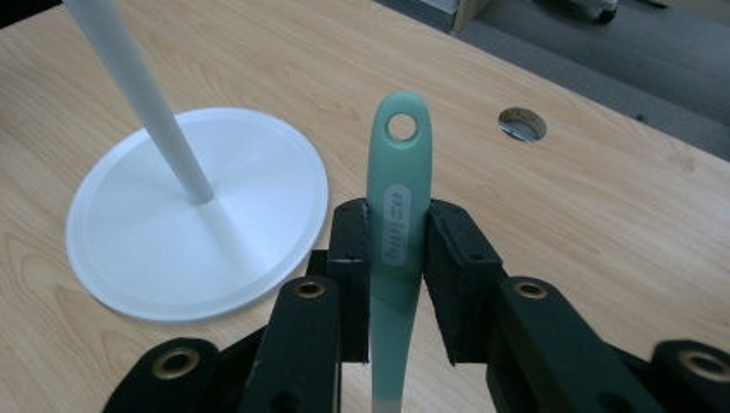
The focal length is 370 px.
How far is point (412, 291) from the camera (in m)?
0.12
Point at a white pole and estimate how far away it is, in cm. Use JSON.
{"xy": [167, 133], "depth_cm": 23.9}
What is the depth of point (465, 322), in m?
0.08
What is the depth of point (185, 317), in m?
0.26
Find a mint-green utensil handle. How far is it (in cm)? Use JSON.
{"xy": [398, 160], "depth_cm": 9.3}
